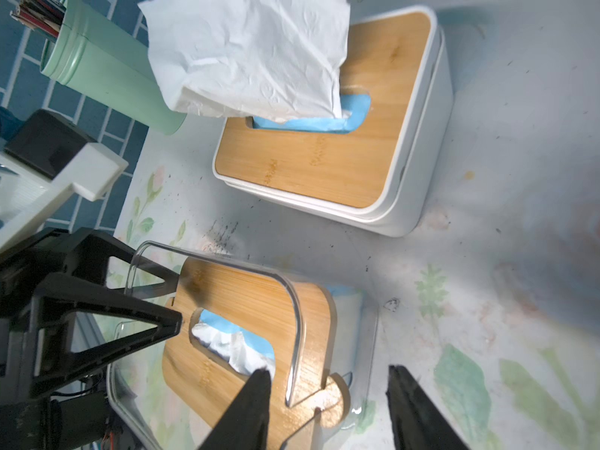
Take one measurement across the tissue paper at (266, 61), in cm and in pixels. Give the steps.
Physical size ≈ 12.1 cm
Edges: (149, 61), (343, 61)
Apparent size = 343 - 149 = 194 px
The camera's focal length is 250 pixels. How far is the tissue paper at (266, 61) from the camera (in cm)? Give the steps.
Distance = focal length × physical size / apparent size = 250 × 12.1 / 194 = 15.6 cm
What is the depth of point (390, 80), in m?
0.151
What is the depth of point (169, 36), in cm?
15.5
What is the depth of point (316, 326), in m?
0.141
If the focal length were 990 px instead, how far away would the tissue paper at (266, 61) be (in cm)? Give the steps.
Distance = focal length × physical size / apparent size = 990 × 12.1 / 194 = 61.7 cm
